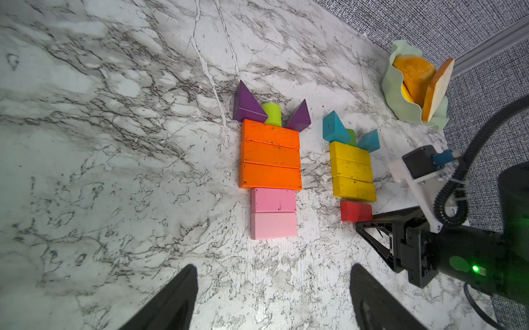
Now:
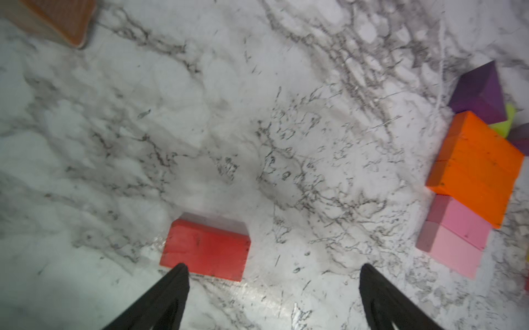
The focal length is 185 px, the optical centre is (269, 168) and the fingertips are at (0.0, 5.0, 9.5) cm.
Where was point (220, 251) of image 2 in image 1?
out of view
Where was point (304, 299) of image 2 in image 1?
out of view
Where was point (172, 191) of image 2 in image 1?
out of view
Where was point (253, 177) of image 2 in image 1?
[30, 287]
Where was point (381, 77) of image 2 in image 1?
[159, 121]
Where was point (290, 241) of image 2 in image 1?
[114, 318]
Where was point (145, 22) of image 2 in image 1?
out of view
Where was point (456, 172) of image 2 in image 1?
[252, 168]
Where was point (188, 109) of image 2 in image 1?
out of view
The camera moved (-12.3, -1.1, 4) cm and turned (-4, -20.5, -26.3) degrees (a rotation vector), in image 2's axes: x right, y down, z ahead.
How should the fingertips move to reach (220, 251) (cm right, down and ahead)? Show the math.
Match in image 1: out of view, so can't triangulate
Estimated depth ≈ 13.9 cm
Right of the camera ≈ -3.8 cm
Down from the camera ≈ 5.9 cm
Offset = (right, down, depth) - fingertips = (-3.8, 5.9, 13.9) - (0.0, 5.0, 9.5) = (-3.8, 0.9, 4.4) cm
Between the fingers? no
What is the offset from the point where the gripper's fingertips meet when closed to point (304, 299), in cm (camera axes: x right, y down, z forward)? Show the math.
Match in image 1: out of view, so can't triangulate
Estimated depth ≈ 16.6 cm
Right of the camera ≈ 3.0 cm
Down from the camera ≈ 11.0 cm
Offset = (right, down, depth) - fingertips = (3.0, 11.0, 16.6) - (0.0, 5.0, 9.5) = (3.0, 6.0, 7.1) cm
Between the fingers? no
